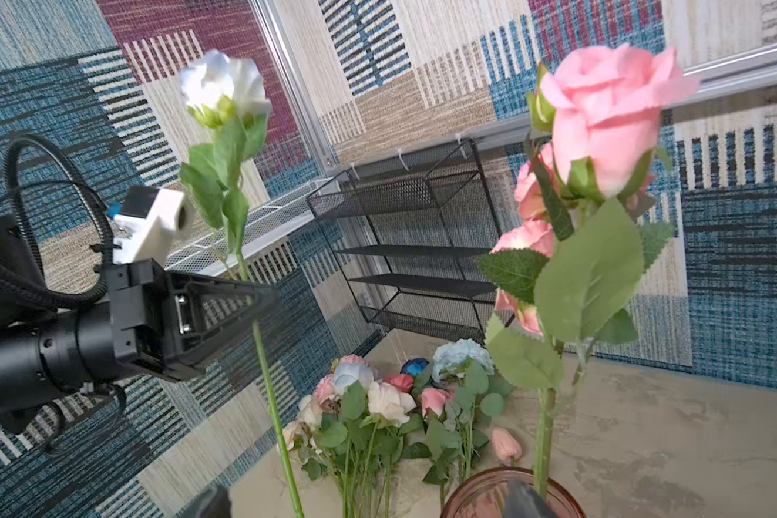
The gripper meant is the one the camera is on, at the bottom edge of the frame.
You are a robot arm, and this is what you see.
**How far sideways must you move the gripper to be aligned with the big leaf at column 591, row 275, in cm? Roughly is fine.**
right: 11 centimetres

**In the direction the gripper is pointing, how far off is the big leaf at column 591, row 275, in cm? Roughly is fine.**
12 centimetres

